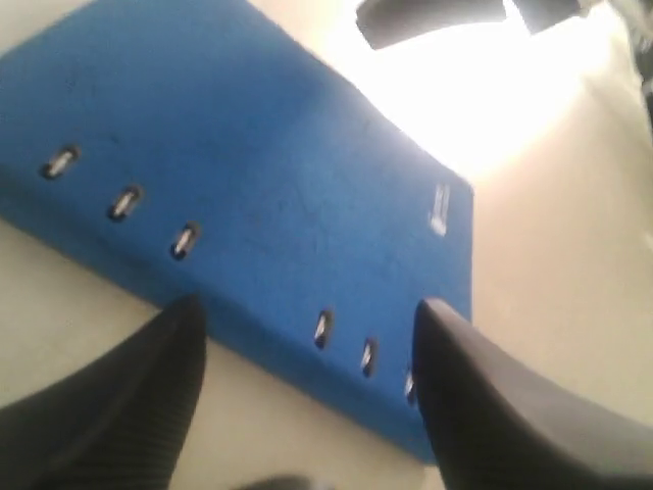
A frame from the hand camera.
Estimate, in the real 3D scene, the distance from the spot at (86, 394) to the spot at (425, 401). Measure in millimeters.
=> around 71 mm
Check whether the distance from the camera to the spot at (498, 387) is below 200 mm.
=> yes
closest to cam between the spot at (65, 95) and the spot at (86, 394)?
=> the spot at (86, 394)
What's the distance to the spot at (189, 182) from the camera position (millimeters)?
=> around 148 mm
